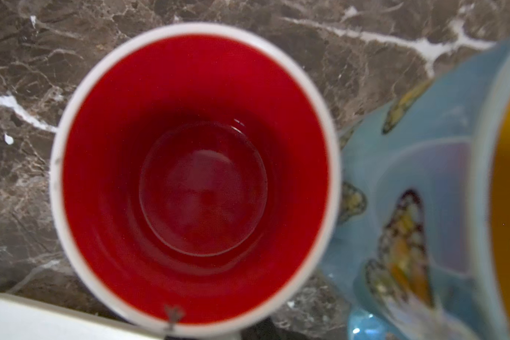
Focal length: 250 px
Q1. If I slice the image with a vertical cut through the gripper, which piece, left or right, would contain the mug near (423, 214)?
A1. Right.

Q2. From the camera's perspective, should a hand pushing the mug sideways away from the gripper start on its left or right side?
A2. Left.

